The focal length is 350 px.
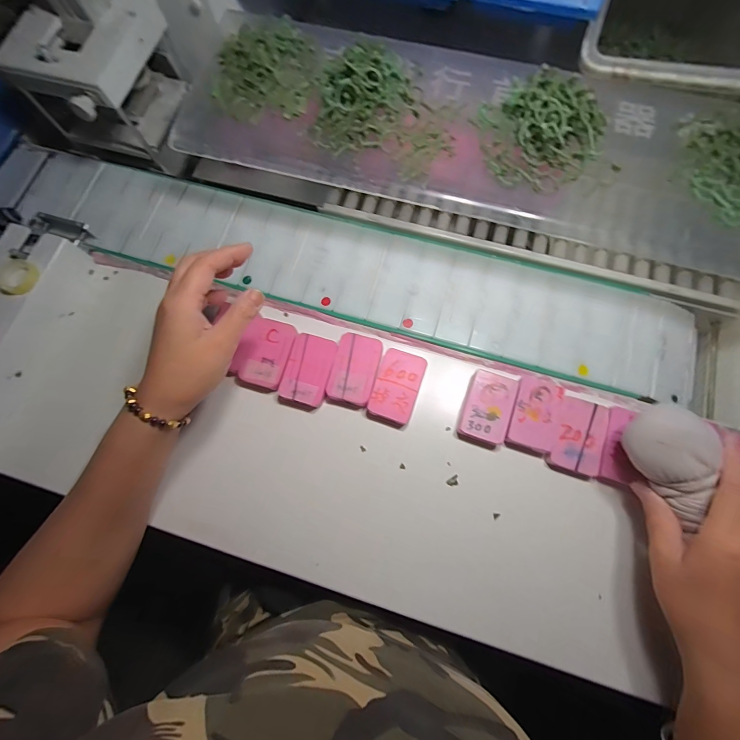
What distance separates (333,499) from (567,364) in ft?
0.917

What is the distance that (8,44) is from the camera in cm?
36.8

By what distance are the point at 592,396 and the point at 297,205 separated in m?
0.403

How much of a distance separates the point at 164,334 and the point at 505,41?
65.2cm

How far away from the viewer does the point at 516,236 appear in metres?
0.416

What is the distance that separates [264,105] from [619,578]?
1.838 ft

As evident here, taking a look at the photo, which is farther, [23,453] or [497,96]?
[23,453]

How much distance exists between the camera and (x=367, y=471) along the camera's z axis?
354 millimetres

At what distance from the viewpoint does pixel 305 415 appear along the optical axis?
0.370m

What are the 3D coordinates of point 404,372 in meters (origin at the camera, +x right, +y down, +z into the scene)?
(0.036, 0.003, 0.357)

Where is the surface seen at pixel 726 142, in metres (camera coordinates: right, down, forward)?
(0.303, -0.193, 0.295)

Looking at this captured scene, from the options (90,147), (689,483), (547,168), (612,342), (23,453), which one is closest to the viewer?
(689,483)

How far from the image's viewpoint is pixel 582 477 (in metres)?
0.343

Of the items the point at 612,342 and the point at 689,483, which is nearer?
the point at 689,483

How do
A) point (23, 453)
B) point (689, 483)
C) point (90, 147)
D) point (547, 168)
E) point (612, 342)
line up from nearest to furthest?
point (689, 483) < point (547, 168) < point (612, 342) < point (23, 453) < point (90, 147)

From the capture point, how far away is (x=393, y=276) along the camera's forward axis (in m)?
0.394

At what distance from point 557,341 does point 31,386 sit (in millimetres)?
583

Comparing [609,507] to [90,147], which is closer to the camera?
[609,507]

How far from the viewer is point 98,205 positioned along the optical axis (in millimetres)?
440

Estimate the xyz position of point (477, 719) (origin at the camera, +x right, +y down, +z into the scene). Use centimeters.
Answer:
(7.0, 22.5, 22.0)

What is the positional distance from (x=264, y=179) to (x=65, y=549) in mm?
426

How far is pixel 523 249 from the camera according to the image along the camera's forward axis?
0.412 m

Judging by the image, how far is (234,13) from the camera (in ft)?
1.272
